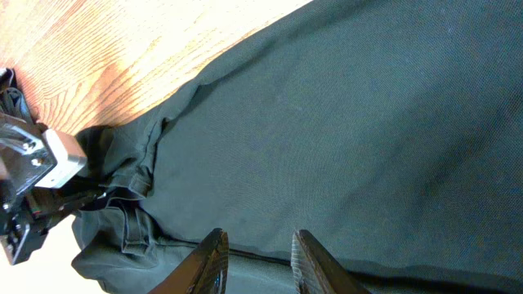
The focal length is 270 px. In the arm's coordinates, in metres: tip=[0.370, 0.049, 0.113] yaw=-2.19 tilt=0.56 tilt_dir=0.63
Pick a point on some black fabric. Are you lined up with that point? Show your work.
Black fabric: pixel (340, 133)
Going straight down, the gripper lands at: (344, 157)
Error right in the picture ≈ -0.004 m
Error up in the picture ≈ 0.018 m
Picture right, in the arm's axes = (cos(yaw), sin(yaw)) = (cos(-2.19), sin(-2.19)) = (-0.580, -0.814)
Picture up, in the arm's axes = (-sin(yaw), cos(yaw)) = (0.814, -0.580)
Move = error right × picture right + error up × picture up = -0.004 × (-0.580, -0.814) + 0.018 × (0.814, -0.580) = (0.017, -0.007) m
Goal = tip + move = (0.370, 0.049) + (0.017, -0.007) = (0.387, 0.042) m
Length of the move = √(0.017² + (-0.007)²) = 0.018 m
Lined up (within 0.02 m)? 0.018 < 0.02, so yes
